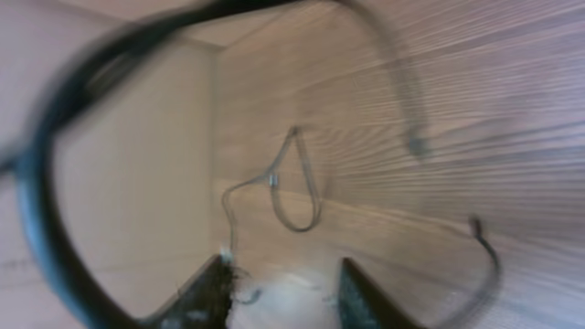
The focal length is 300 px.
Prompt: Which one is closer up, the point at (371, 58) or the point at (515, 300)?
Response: The point at (515, 300).

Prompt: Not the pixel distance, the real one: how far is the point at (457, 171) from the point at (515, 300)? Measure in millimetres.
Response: 144 millimetres.

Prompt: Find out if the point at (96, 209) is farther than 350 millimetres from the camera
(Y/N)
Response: Y.

